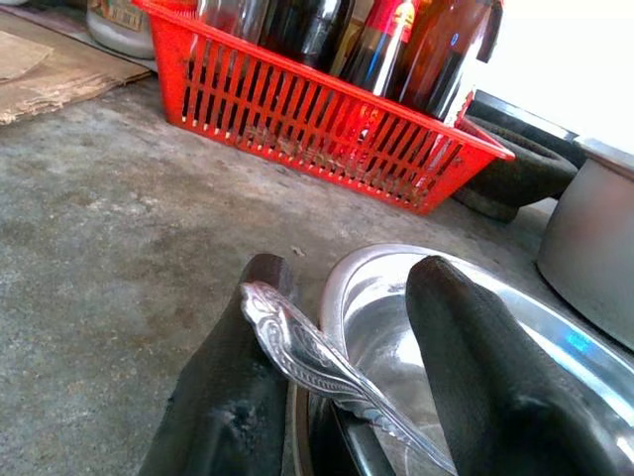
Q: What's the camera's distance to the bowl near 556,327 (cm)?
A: The bowl near 556,327 sits 19.1cm from the camera.
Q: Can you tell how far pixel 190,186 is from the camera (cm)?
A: Along the camera's viewing axis, pixel 190,186 is 25.2cm out.
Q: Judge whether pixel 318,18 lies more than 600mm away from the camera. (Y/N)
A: N
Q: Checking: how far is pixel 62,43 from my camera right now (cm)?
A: In camera coordinates, pixel 62,43 has a depth of 37.4cm.
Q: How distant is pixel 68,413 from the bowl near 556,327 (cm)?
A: Between the bowl near 556,327 and pixel 68,413, the distance is 20.1cm.
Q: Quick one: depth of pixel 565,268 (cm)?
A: Pixel 565,268 lies at roughly 32.6cm from the camera.
